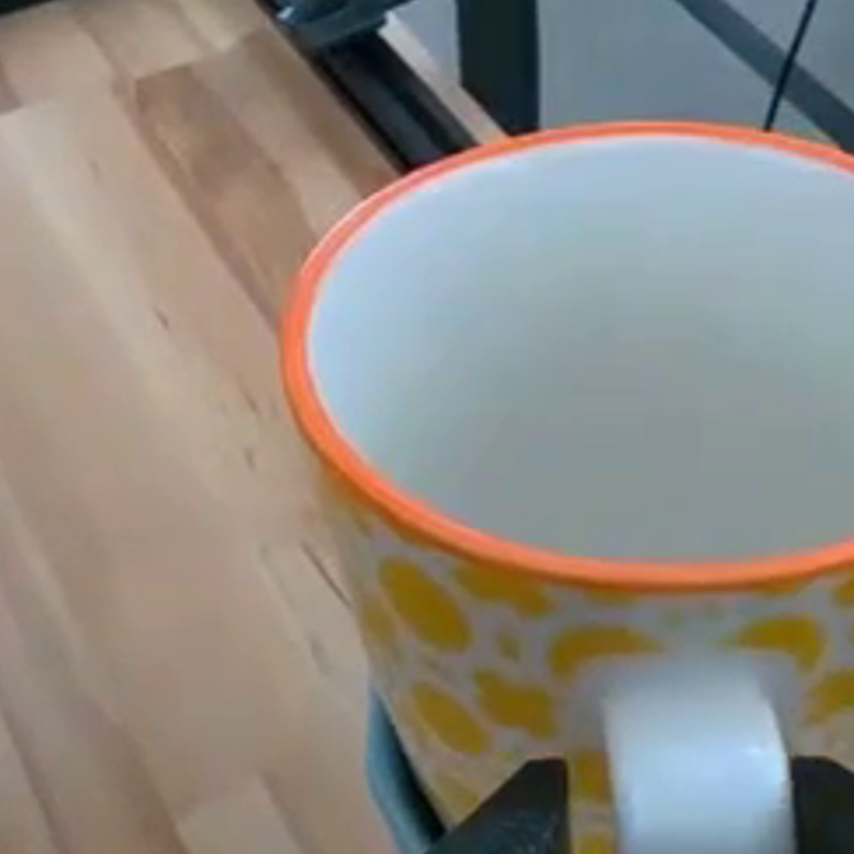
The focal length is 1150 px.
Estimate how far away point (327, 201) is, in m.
0.38
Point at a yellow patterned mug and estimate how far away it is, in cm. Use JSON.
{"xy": [666, 341], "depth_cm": 15.1}
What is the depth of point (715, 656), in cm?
11.0
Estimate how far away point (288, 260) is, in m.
0.37
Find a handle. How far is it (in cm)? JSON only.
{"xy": [698, 740], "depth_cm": 10.1}
